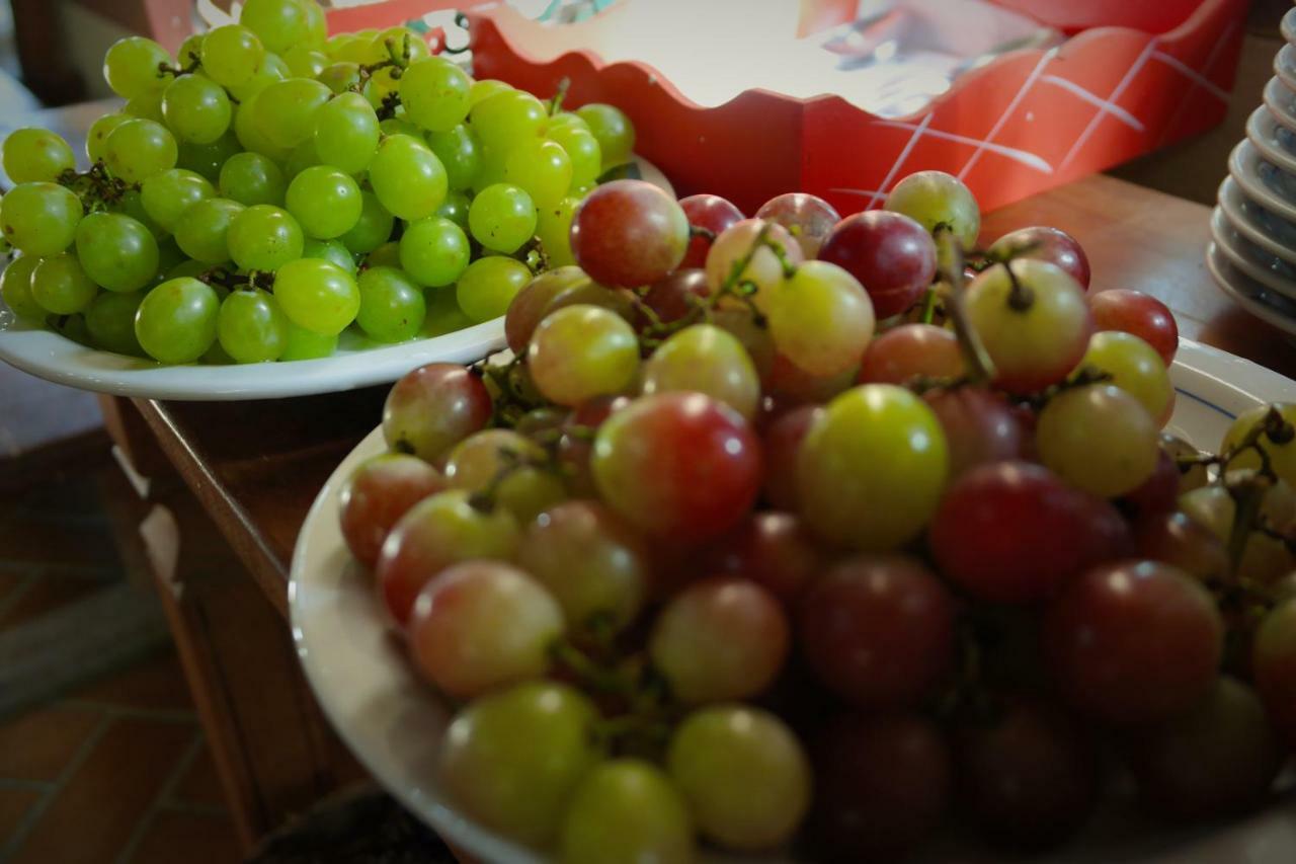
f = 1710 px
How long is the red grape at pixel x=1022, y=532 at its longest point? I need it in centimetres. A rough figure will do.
3

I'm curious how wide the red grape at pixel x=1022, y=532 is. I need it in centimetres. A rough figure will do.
2

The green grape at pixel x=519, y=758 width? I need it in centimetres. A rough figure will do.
2

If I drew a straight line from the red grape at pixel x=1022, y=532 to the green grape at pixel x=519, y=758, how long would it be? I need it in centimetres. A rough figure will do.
7

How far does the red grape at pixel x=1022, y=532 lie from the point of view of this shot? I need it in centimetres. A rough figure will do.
23

